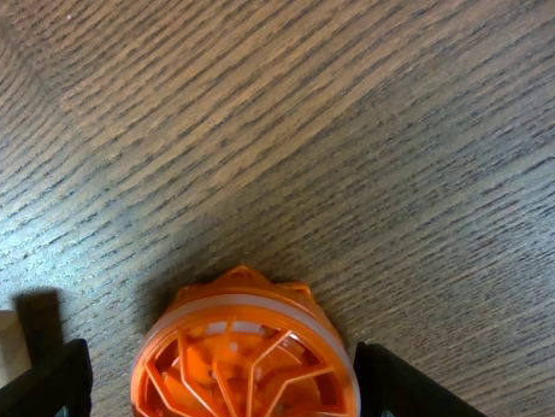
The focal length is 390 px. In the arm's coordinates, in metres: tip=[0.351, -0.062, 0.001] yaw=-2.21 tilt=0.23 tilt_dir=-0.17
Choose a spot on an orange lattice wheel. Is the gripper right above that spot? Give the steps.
Orange lattice wheel: at (244, 371)
Spot straight below the gripper: (231, 359)
Gap right in the image ≈ 0.004 m
Gap up in the image ≈ 0.004 m
Image right, in the arm's axes = (cos(yaw), sin(yaw)) = (cos(-2.21), sin(-2.21)) = (-0.597, -0.803)
Image up, in the arm's axes = (-sin(yaw), cos(yaw)) = (0.803, -0.597)
Move = gap right × image right + gap up × image up = 0.004 × (-0.597, -0.803) + 0.004 × (0.803, -0.597) = (0.001, -0.006) m
Goal = tip + move = (0.351, -0.062) + (0.001, -0.006) = (0.352, -0.068) m
Distance to move = √(0.001² + (-0.006)²) = 0.006 m
Lined up (within 0.02 m)? 0.006 < 0.02, so yes
